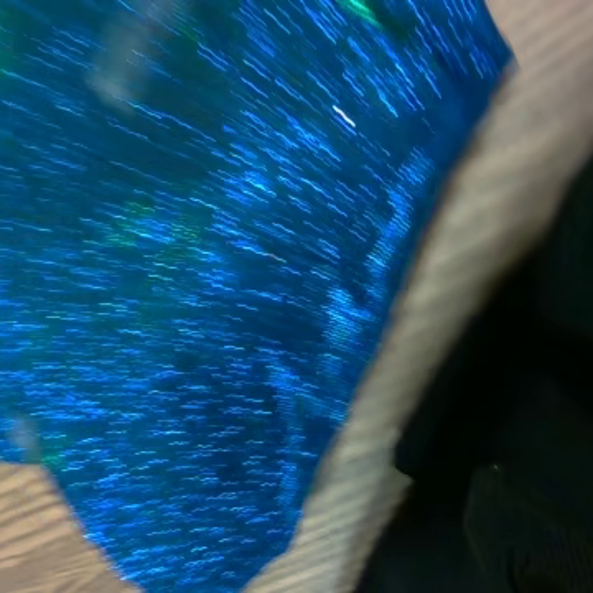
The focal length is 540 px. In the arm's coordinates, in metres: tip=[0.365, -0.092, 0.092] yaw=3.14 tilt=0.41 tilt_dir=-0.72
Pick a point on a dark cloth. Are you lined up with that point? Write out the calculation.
Dark cloth: at (574, 452)
Spot straight below the gripper: (310, 346)
Gap right in the picture ~ 0.084 m
Gap up in the picture ~ -0.026 m
Picture right, in the arm's axes = (cos(yaw), sin(yaw)) = (cos(3.14), sin(3.14)) = (-1.000, 0.002)
Picture up, in the arm's axes = (-sin(yaw), cos(yaw)) = (-0.002, -1.000)
Move = gap right * picture right + gap up * picture up = 0.084 * (-1.000, 0.002) + (-0.026) * (-0.002, -1.000) = (-0.084, 0.026) m
New position = tip + move = (0.365, -0.092) + (-0.084, 0.026) = (0.281, -0.066) m
Length of the move = sqrt((-0.084)**2 + 0.026**2) = 0.088 m
Lined up (within 0.02 m)? 0.088 >= 0.02, so no
